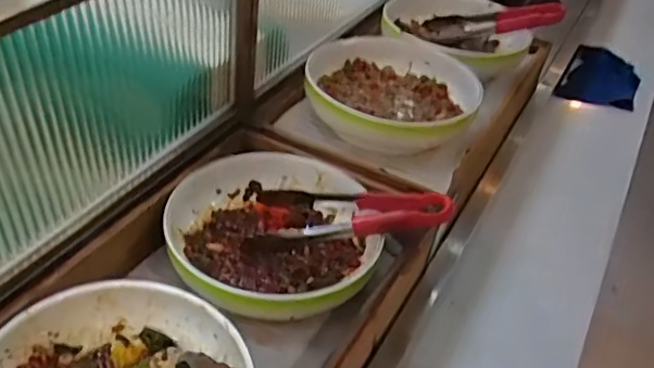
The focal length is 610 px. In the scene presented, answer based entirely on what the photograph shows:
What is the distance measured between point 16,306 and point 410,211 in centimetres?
42.3

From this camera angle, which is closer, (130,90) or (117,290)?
(117,290)

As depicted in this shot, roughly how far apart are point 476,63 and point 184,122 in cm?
46.1

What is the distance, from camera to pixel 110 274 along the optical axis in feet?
2.148

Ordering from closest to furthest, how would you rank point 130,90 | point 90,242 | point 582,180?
point 90,242
point 130,90
point 582,180

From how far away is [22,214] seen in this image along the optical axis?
3.482 ft

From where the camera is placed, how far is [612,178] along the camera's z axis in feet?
4.989

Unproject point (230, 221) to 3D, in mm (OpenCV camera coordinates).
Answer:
(-122, 48, 759)

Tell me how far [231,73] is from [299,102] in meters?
0.128

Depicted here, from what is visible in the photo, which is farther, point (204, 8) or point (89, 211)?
point (204, 8)

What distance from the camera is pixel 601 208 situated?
1.536m

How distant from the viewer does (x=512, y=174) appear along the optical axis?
1483 mm

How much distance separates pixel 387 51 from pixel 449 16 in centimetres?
22.6

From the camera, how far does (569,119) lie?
1477mm

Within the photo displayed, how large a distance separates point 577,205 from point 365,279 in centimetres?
104.9

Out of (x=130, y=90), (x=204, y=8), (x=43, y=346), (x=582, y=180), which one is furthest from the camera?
(x=582, y=180)

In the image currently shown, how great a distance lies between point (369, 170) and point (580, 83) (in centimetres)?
88.7

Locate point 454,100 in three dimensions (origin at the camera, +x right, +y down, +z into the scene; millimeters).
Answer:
(188, -123, 941)

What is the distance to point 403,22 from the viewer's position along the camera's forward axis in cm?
115.6

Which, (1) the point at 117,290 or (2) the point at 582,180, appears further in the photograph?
(2) the point at 582,180

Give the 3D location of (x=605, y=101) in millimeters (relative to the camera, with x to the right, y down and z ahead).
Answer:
(641, -187, 1484)

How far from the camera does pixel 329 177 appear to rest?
78.6 cm

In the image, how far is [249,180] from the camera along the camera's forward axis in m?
0.799
